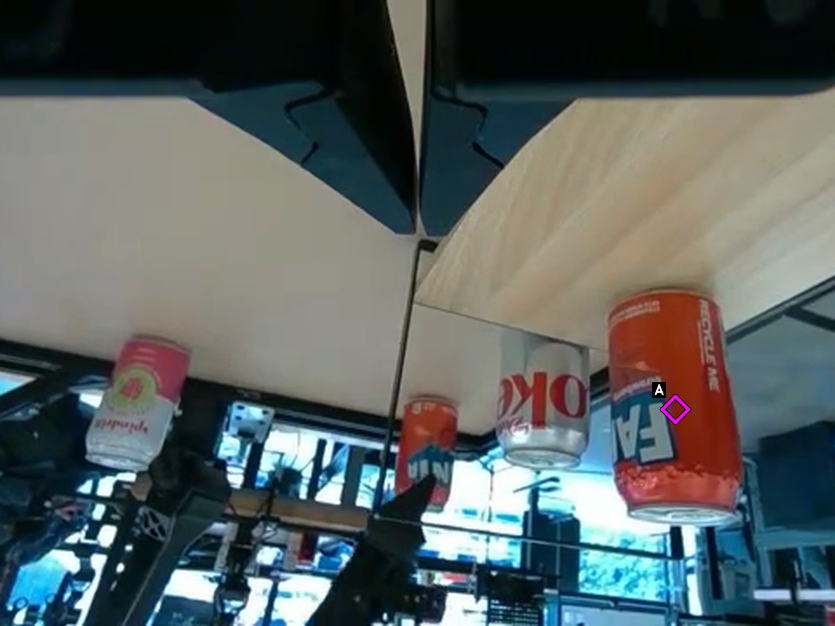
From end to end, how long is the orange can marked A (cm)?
12.7 centimeters.
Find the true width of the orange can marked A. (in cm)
6.3 centimeters.
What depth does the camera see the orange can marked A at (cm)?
28.9 centimeters.
